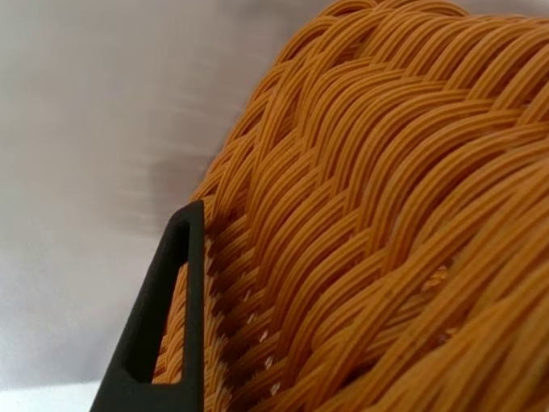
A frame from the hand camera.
distance camera to the surface at (205,91) (m):
0.154
camera-to-surface at (14,44) distance (m):
0.121
measured depth of the surface at (208,15) (m):
0.140
the surface at (34,170) → the surface at (247,102) length (m):
0.064
the surface at (78,110) depth estimate (m):
0.139
depth to the surface at (247,102) (m):
0.150
